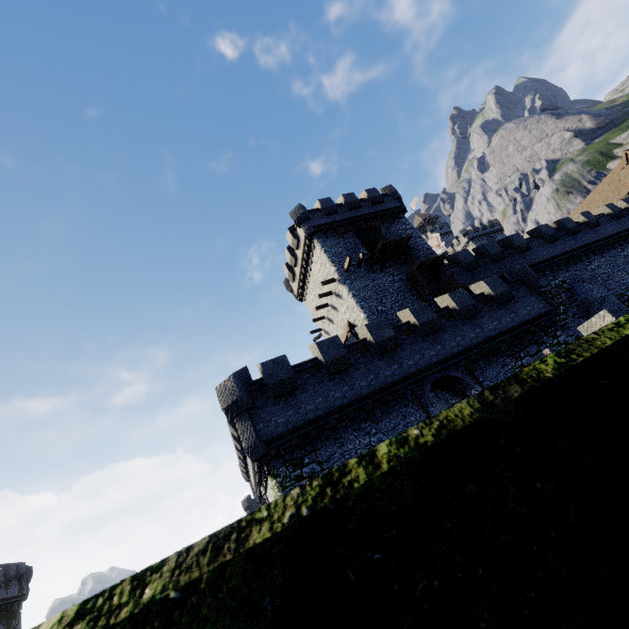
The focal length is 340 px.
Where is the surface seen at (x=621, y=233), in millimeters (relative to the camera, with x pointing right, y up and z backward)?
(29363, 7753, -32152)

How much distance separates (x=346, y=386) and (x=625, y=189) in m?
54.0

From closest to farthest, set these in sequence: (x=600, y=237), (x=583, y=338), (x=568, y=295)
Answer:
(x=583, y=338) → (x=568, y=295) → (x=600, y=237)

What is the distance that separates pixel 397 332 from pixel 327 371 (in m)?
4.84

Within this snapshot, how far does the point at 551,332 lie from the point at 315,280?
755 inches

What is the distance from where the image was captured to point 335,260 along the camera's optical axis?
28.5 meters

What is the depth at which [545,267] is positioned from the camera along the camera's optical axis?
28688 mm

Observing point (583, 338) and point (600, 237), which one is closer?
point (583, 338)

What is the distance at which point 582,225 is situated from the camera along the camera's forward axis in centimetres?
3193

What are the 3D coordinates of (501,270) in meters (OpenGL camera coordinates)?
(14.99, 3.49, -27.07)

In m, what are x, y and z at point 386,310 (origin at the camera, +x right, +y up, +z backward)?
(5.57, 0.33, -26.34)

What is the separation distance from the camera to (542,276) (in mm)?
28059

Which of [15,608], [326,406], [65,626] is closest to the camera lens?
[65,626]

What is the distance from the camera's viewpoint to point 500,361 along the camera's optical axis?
64.4ft

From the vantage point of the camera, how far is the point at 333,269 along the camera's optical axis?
2829 cm

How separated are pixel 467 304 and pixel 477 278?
7.22 meters

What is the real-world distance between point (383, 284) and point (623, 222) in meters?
26.1

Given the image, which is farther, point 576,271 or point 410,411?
point 576,271

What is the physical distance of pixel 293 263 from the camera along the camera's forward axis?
113 feet

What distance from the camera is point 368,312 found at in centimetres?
2600

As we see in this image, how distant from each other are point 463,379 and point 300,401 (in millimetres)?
9098

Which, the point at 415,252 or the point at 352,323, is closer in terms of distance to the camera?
the point at 352,323

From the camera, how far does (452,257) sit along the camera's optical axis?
89.0 ft
